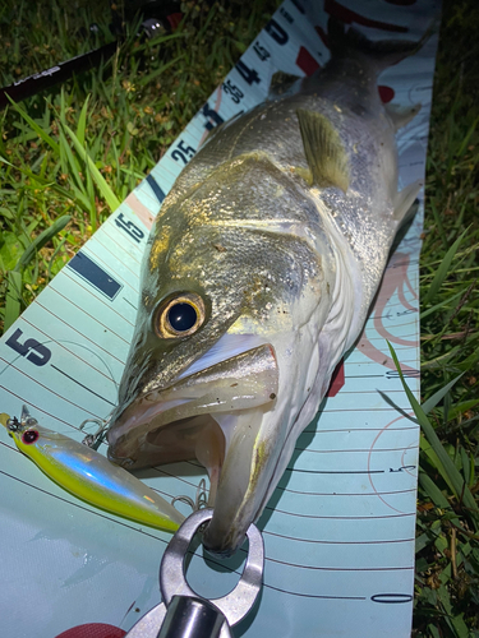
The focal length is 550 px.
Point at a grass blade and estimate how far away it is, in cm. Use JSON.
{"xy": [95, 171], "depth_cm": 38.7}
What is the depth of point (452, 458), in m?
0.307
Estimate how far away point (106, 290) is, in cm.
33.8
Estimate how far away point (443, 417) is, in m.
0.313
